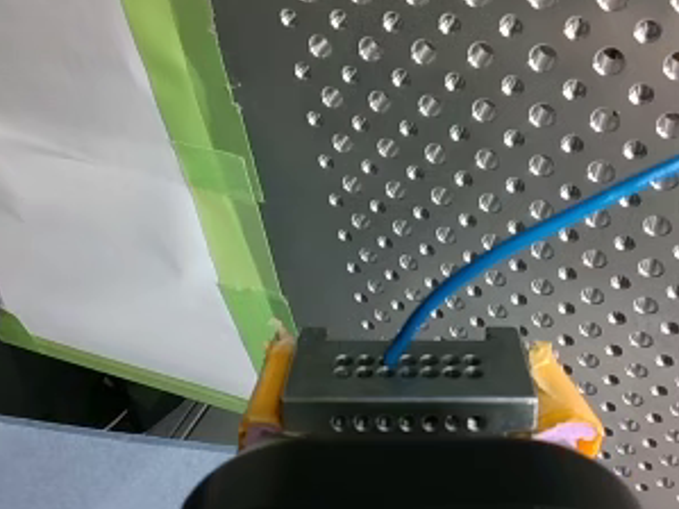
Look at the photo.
Which one is less deep in the scene, pixel <316, 219> or pixel <275, 28>? pixel <275, 28>
Which one is less deep in the scene, pixel <657, 148> or pixel <3, 487>? pixel <657, 148>
Which one is less deep in the scene, pixel <78, 482> or pixel <275, 235>? pixel <275, 235>
Quick check: how far is pixel <275, 235> from pixel <275, 28> (mm)? No need to be exact. Leave out the unit. 110
Has pixel <10, 167> got more than 1000 mm of space between it and the camera? No
Pixel <316, 219> from pixel <3, 487>, distance (mm)? No need to be exact. Leave out the unit. 433
